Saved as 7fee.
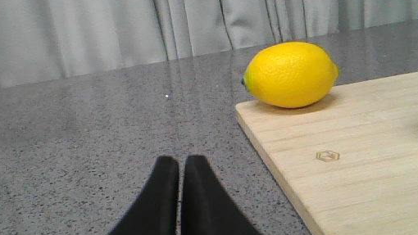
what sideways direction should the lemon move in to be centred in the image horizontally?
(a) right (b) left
b
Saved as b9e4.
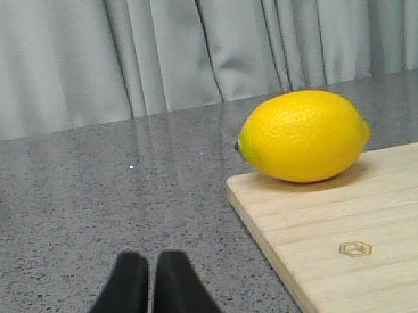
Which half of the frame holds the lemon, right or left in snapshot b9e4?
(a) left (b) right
b
